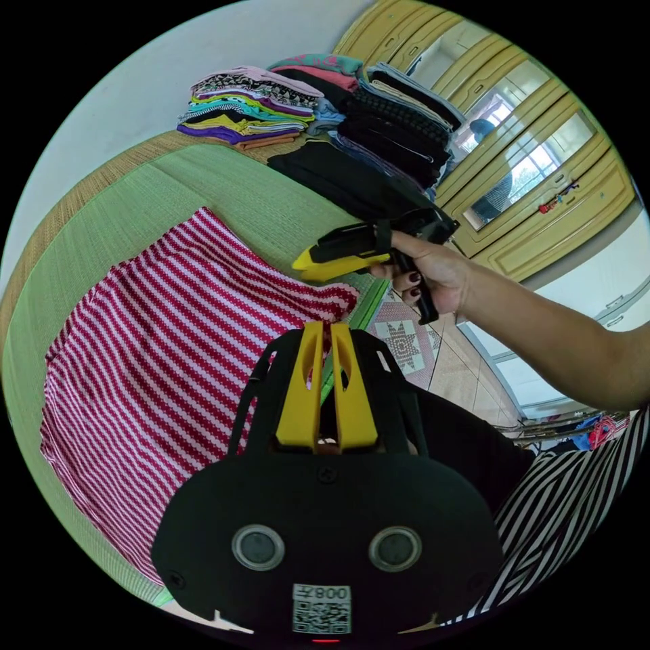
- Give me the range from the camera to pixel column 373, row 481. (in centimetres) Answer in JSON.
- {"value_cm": 4.4}
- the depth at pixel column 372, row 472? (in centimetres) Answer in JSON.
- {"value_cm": 4.7}
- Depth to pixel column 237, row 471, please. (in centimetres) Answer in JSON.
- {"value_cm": 4.5}
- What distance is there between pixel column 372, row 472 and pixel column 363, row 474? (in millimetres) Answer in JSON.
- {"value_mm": 3}
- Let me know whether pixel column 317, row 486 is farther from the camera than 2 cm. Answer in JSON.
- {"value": true}
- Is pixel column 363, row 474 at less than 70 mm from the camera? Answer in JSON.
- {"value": true}
